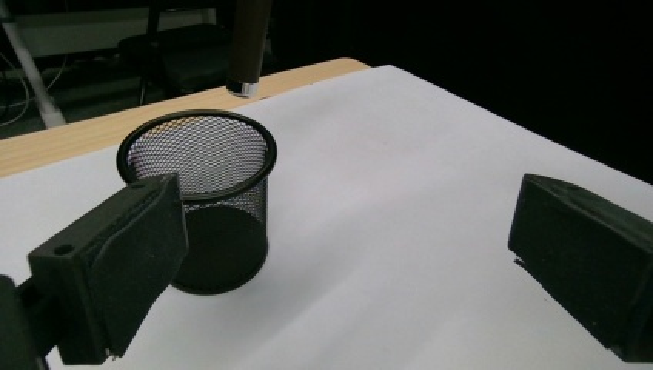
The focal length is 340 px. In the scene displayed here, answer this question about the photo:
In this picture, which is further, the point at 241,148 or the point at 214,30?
the point at 214,30

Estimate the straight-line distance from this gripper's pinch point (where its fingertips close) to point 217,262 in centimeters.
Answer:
13.7

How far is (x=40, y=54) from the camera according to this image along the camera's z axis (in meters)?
1.26

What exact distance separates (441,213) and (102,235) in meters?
0.31

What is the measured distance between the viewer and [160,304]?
22.5 centimetres

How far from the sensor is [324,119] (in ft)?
1.41

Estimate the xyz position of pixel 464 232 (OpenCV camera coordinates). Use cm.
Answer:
(13.0, 4.4, 31.4)

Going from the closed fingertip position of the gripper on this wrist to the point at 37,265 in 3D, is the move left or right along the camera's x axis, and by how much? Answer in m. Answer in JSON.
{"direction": "left", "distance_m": 0.058}

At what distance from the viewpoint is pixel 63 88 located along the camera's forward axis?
155.3 cm

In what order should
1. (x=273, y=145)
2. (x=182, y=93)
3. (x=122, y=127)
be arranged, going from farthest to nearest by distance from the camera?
(x=182, y=93) → (x=122, y=127) → (x=273, y=145)

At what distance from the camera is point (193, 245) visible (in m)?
0.20

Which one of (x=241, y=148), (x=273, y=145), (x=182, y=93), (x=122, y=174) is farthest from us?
(x=182, y=93)

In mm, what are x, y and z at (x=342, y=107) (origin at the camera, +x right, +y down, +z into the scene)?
(22, -107, 460)

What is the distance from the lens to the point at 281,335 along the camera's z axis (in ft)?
0.72

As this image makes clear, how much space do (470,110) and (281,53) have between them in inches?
34.83

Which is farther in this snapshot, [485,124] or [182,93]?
[182,93]

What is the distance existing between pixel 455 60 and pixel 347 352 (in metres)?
0.78

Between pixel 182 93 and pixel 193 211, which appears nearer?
pixel 193 211

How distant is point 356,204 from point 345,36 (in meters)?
0.94

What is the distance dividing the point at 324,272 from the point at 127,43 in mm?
1156

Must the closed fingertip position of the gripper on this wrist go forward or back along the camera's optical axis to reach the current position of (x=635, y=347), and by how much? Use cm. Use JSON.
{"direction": "back", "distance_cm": 5.1}

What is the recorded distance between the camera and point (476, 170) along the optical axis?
1.283 feet

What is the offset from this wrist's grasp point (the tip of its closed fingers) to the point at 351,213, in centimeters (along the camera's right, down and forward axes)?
(1.4, 1.9, 20.0)

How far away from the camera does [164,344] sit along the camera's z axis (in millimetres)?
207

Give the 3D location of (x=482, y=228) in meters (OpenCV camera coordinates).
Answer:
(0.150, 0.042, 0.320)

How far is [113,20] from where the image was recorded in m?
1.32

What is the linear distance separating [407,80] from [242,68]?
0.42m
